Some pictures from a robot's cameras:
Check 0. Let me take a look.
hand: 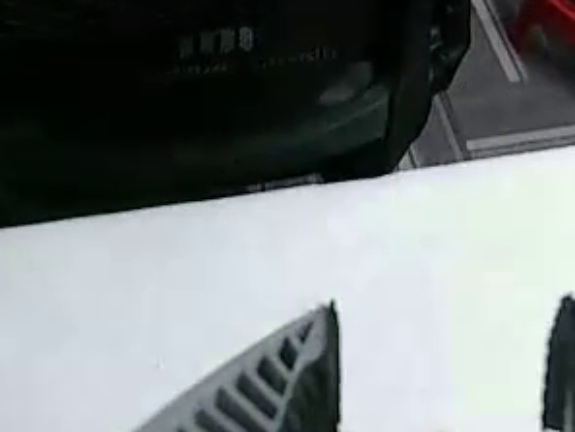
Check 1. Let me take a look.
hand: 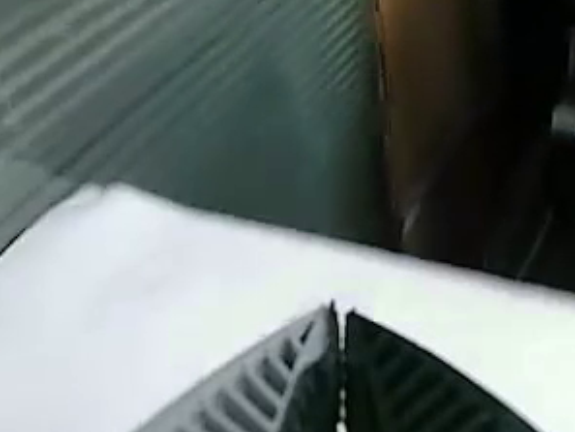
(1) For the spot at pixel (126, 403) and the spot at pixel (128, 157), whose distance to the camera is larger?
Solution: the spot at pixel (128, 157)
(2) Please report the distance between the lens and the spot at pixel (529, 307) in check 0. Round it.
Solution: roughly 37 centimeters
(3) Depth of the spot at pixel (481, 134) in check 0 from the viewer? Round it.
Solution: roughly 146 centimeters
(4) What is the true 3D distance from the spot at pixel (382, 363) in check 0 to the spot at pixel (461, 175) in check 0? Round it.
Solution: roughly 10 centimeters
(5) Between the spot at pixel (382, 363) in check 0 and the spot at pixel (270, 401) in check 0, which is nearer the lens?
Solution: the spot at pixel (270, 401) in check 0
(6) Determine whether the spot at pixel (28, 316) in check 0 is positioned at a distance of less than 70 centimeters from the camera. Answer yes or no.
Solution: yes
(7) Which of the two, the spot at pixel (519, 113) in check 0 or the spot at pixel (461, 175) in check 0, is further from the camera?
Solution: the spot at pixel (519, 113) in check 0
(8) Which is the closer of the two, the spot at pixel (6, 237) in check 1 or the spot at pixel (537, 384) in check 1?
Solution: the spot at pixel (537, 384) in check 1
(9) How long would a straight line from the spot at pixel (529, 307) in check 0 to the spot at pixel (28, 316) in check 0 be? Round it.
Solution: roughly 21 centimeters
